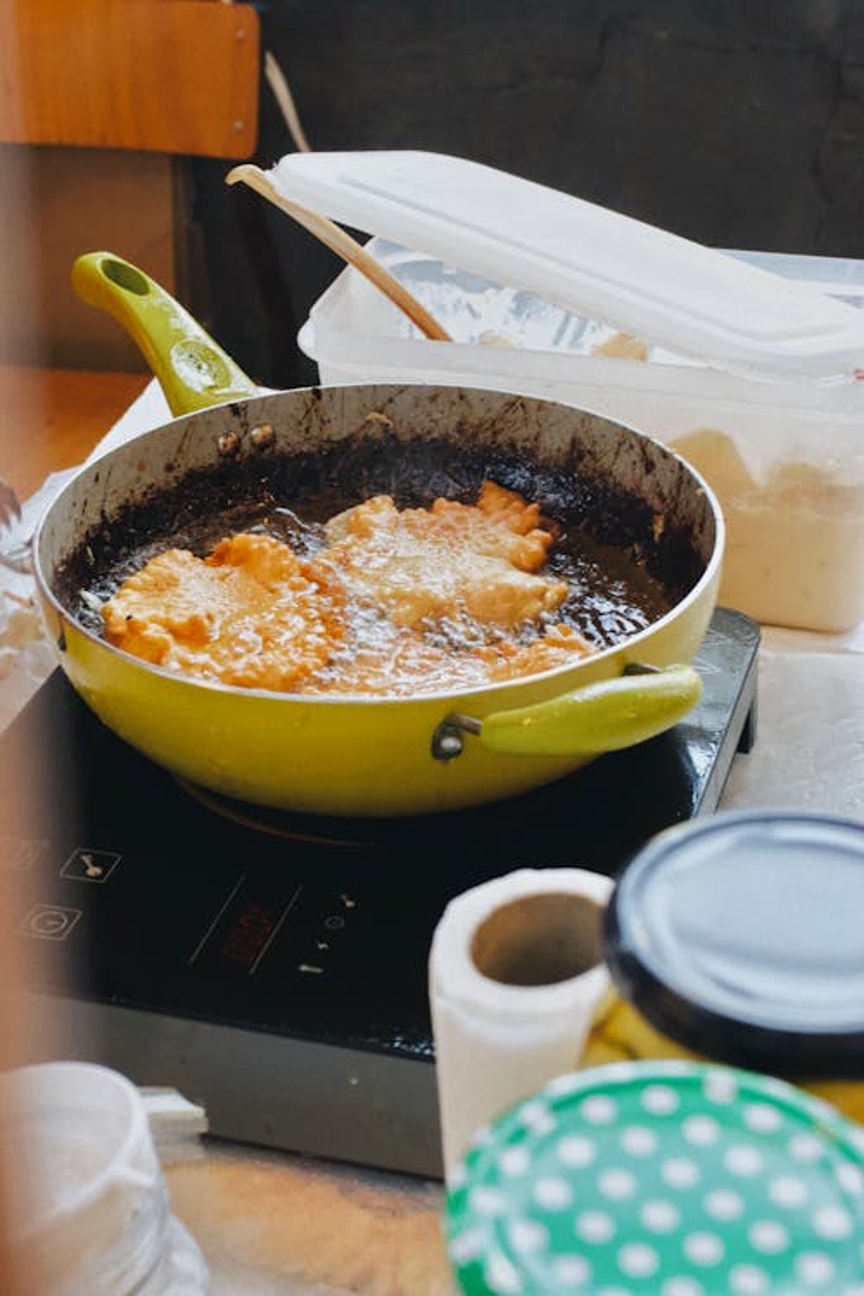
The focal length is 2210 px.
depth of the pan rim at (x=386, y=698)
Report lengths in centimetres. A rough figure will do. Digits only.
80
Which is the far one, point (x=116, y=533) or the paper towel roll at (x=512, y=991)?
point (x=116, y=533)
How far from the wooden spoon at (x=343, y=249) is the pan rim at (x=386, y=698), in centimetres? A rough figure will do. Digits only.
37
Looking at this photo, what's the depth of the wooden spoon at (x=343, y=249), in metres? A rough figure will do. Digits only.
1.10
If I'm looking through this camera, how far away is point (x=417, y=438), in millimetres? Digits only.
1057
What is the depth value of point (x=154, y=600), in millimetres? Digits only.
936
